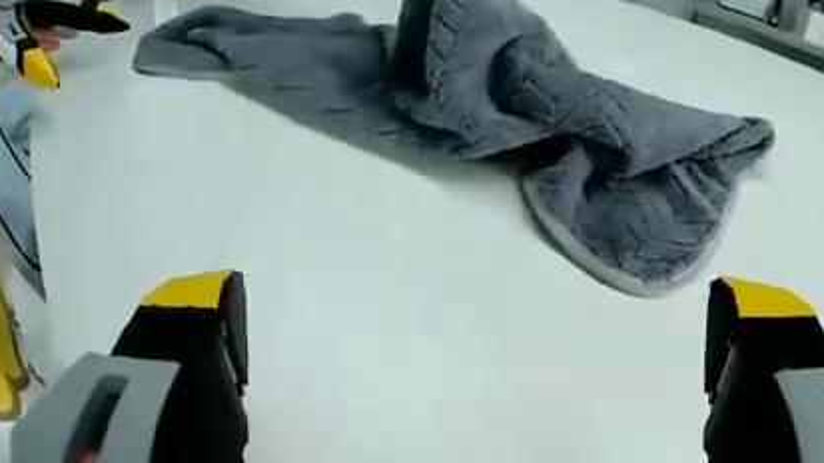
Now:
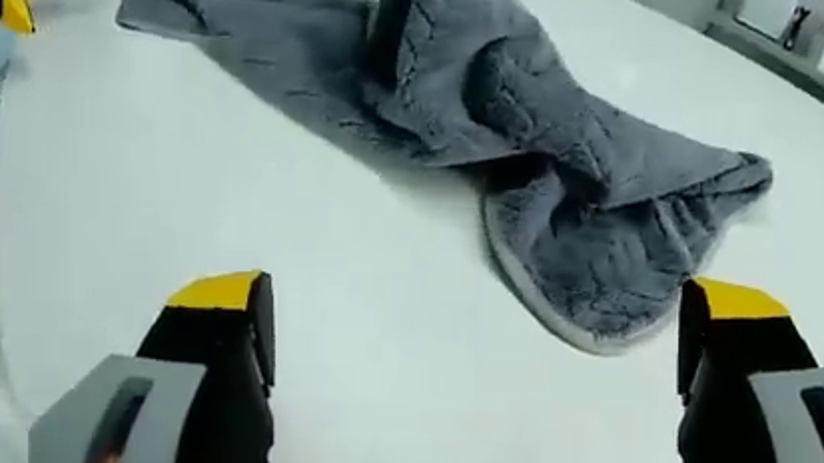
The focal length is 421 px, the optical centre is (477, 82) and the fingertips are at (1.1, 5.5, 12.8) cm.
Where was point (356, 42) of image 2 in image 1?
[378, 62]
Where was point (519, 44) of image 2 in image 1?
[531, 42]
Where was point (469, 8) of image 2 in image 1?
[484, 15]
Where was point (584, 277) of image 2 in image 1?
[623, 233]
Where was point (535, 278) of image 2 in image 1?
[581, 238]
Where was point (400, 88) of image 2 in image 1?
[433, 91]
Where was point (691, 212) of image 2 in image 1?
[705, 173]
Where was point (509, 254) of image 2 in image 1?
[555, 222]
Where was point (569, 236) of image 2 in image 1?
[602, 202]
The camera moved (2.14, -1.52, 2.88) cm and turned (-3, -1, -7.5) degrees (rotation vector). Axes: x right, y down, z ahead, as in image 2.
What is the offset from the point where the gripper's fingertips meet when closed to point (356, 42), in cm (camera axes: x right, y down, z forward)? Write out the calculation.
In image 1: (378, 62)
Lens distortion: small
Without the rotation = (378, 62) rotated by (3, 1, 7.5) degrees = (390, 28)
Disparity in x = 390 − 356 = 34 px
Pixels from centre = 390 − 477 = -87 px
Depth = (focal length × move right − pixels from centre × move ahead) ÷ disparity = (421 × 2.14 − (-87) × 2.88) ÷ 34 = (900.94 − (-250.56)) ÷ 34 = 1151.5 ÷ 34 = 33.9 cm
Right of the camera ≈ -10.1 cm
Down from the camera ≈ -3.3 cm
Offset = (right, down, depth) − fingertips = (-10.1, -3.3, 33.9) − (1.1, 5.5, 12.8) = (-11.2, -8.8, 21.1) cm
Between the fingers? no
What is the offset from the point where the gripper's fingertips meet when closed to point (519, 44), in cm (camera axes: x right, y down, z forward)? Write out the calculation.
In image 1: (531, 42)
Lens distortion: small
Without the rotation = (531, 42) rotated by (3, 1, 7.5) degrees = (545, 28)
Disparity in x = 545 − 519 = 26 px
Pixels from centre = 545 − 477 = 68 px
Depth = (focal length × move right − pixels from centre × move ahead) ÷ disparity = (421 × 2.14 − 68 × 2.88) ÷ 26 = (900.94 − 195.84) ÷ 26 = 705.1 ÷ 26 = 27.1 cm
Right of the camera = (x − centre x) × depth ÷ focal length = (519 − 477) × 27.1 ÷ 421 = 2.7 cm
Down from the camera = (y − centre y) × depth ÷ focal length = (44 − 82) × 27.1 ÷ 421 = -2.4 cm
Offset = (right, down, depth) − fingertips = (2.7, -2.4, 27.1) − (1.1, 5.5, 12.8) = (1.6, -7.9, 14.3) cm
Between the fingers? no
